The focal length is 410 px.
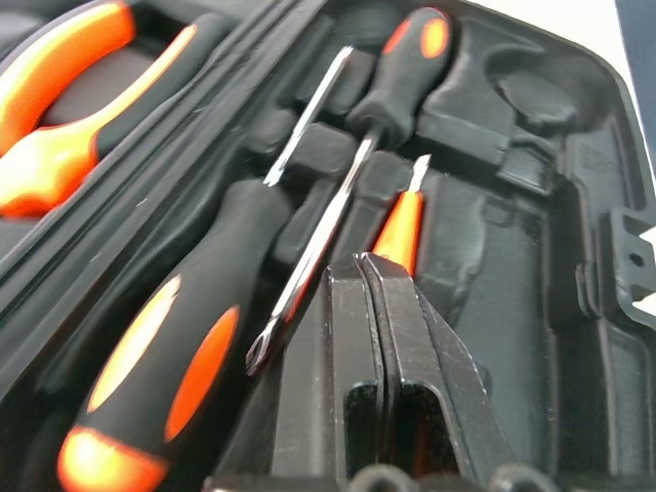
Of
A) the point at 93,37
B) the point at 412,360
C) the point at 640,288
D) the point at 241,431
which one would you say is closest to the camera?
the point at 412,360

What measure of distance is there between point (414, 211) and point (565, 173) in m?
0.067

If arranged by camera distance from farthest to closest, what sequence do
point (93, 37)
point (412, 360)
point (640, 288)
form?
point (93, 37)
point (640, 288)
point (412, 360)

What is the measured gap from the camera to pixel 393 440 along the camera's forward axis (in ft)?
0.201

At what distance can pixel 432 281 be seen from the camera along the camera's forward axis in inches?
4.32

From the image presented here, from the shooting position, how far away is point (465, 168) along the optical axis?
0.151 m

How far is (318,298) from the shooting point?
8.1 cm

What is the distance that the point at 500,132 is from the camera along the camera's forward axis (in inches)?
5.90

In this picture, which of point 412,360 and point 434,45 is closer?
point 412,360

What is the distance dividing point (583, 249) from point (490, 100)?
0.068 m

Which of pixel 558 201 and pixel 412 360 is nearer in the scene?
pixel 412 360

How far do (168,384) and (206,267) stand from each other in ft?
0.095

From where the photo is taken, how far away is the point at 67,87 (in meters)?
0.131

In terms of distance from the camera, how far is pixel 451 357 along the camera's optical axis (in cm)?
6.3

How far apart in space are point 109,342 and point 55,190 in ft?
0.143

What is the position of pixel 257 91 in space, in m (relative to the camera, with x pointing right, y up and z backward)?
(-0.024, 0.052, -0.137)

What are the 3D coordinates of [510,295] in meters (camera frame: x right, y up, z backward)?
(0.059, -0.016, -0.130)

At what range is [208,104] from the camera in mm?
126

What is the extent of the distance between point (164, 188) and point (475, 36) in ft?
0.513

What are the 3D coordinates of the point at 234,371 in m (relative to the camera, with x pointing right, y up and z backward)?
(-0.022, -0.030, -0.096)

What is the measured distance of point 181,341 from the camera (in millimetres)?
88

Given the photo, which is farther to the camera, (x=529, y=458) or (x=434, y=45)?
(x=434, y=45)

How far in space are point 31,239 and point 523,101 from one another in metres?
0.183
